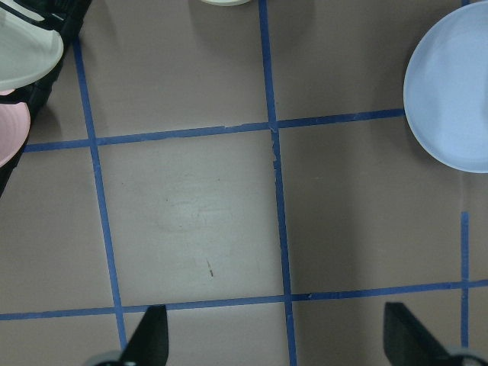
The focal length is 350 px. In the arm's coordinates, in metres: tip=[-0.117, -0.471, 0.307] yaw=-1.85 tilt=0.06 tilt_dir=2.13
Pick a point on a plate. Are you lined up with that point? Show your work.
Plate: at (446, 76)
Going straight down, the gripper lands at: (265, 191)
Gap right in the image: about 0.226 m
Gap up in the image: about 0.147 m
Image right, in the arm's axes = (cos(yaw), sin(yaw)) = (cos(-1.85), sin(-1.85)) = (-0.276, -0.961)
Image up, in the arm's axes = (-sin(yaw), cos(yaw)) = (0.961, -0.276)
Move = gap right * image right + gap up * image up = 0.226 * (-0.276, -0.961) + 0.147 * (0.961, -0.276) = (0.079, -0.258) m
New position = tip + move = (-0.117, -0.471) + (0.079, -0.258) = (-0.038, -0.729) m
Length of the move = sqrt(0.079^2 + (-0.258)^2) = 0.270 m
Lined up (within 0.02 m)? 0.270 >= 0.02, so no
